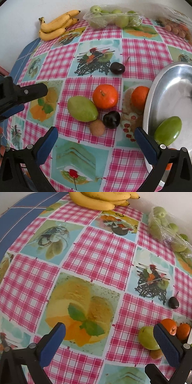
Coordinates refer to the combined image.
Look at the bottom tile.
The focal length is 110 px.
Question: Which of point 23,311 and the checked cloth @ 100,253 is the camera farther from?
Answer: checked cloth @ 100,253

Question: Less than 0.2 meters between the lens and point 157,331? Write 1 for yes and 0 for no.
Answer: 1

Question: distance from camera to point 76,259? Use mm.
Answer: 195

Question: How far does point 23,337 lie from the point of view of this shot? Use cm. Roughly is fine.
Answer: 14

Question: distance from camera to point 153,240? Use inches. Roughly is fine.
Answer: 10

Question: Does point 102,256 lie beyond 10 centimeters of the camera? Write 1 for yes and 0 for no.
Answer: 1

